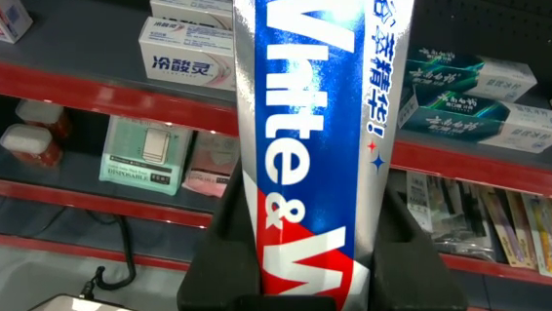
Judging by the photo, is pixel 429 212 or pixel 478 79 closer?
pixel 478 79

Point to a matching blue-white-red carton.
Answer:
(322, 108)

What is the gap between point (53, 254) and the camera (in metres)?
1.071

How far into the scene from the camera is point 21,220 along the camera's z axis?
39.95 inches

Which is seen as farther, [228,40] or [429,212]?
[429,212]

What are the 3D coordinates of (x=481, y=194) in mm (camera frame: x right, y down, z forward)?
(573, 110, 884)

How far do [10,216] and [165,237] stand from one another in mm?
489

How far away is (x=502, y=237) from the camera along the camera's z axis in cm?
83.9

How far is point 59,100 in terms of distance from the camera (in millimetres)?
389

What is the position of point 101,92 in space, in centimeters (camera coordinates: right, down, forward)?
(-20.9, -7.6, 38.0)

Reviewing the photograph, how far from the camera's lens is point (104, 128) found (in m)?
0.801

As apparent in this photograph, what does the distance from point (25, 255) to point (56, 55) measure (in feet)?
3.289

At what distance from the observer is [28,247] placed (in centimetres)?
103.2

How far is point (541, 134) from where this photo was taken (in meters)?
0.416

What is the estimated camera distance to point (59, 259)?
3.501ft

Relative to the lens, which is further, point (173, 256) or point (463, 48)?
point (173, 256)

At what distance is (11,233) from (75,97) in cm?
90.9

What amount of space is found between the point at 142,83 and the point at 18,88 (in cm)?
15.2
